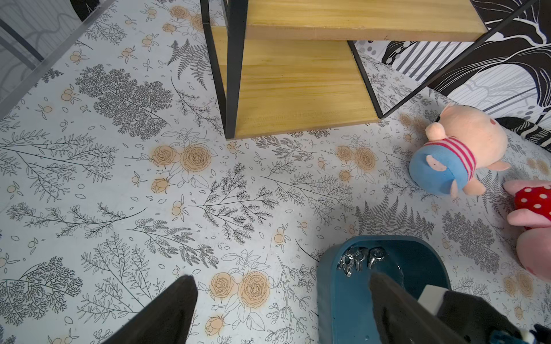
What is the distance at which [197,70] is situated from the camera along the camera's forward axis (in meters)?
0.306

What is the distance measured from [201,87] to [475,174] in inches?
21.57

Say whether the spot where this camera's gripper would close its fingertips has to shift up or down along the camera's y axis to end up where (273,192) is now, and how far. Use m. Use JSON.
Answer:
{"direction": "up", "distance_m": 0.023}

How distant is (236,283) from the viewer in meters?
0.238

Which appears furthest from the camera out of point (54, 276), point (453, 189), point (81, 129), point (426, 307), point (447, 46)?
point (447, 46)

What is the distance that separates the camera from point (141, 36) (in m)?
0.298

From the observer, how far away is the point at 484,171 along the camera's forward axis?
409mm

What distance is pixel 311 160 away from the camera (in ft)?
1.023

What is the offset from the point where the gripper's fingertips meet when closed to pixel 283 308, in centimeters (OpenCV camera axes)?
(0.6, 10.9, 14.8)

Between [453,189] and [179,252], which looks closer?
[179,252]

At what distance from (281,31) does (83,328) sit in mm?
319

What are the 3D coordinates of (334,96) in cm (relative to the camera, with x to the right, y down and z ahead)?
(10.3, -12.9, 35.4)

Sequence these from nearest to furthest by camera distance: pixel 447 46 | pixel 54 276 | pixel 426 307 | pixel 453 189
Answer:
pixel 426 307, pixel 54 276, pixel 453 189, pixel 447 46

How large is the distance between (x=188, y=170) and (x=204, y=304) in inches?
6.03

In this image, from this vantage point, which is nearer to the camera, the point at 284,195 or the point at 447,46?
the point at 284,195

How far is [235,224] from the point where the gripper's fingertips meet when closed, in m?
0.172

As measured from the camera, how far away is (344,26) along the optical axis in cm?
15.7

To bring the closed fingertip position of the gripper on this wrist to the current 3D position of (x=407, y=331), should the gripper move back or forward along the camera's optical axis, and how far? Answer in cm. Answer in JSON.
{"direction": "back", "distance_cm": 3.2}

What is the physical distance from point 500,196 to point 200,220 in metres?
0.578

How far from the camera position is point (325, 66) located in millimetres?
370

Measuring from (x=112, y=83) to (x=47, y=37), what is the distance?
0.471ft

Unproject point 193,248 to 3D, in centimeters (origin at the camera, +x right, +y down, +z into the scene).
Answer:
(-10.3, 8.7, 23.7)

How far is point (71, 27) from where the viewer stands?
0.317 metres

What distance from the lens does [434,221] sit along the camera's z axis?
33.8 centimetres

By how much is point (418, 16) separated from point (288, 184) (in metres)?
0.225

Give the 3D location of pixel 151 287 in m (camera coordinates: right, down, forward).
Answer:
(-0.141, 0.121, 0.216)

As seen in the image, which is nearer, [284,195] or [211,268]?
[211,268]
